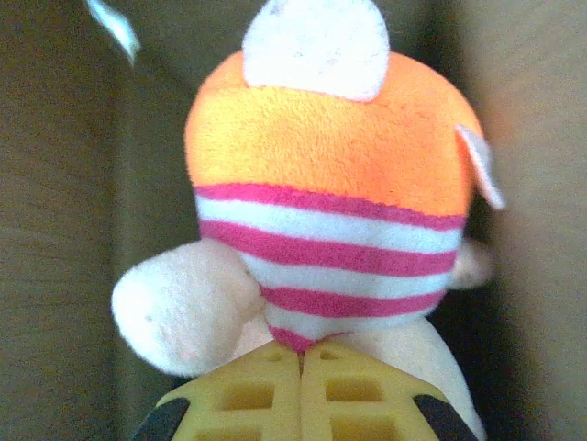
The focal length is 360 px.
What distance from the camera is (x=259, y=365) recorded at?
0.076m

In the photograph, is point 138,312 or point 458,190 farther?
point 458,190

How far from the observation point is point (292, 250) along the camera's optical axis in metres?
0.077

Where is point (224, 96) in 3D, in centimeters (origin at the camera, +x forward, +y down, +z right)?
(7.9, -2.8, -1.6)

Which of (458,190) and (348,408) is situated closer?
(348,408)

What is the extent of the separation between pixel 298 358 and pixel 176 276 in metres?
0.033

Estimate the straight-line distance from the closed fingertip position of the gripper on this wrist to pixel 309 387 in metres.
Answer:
0.026

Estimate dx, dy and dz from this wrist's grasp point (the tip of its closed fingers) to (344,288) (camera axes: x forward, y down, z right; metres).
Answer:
(-0.013, -0.020, 0.010)

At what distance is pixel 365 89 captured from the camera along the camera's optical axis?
0.248ft

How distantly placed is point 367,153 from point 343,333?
0.137 feet

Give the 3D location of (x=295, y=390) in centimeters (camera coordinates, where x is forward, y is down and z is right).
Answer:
(6.7, 3.2, 0.0)

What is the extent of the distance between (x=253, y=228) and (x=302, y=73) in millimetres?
34

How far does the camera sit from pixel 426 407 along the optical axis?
6.1 cm

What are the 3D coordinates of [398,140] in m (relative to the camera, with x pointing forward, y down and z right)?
(0.079, -0.018, 0.023)

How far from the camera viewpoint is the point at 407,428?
2.21 inches

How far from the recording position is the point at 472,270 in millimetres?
100

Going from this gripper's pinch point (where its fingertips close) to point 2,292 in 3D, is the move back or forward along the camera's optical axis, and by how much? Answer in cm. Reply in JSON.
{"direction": "forward", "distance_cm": 1.8}

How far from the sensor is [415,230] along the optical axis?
0.081 m

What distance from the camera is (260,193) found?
7.7cm

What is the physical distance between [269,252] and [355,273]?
2.0 centimetres

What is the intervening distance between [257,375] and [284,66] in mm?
64

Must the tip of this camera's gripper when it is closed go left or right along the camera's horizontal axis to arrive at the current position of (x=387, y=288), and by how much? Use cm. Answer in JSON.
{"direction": "right", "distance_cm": 2.0}

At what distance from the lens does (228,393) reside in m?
0.069

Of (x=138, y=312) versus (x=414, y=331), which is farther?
(x=414, y=331)
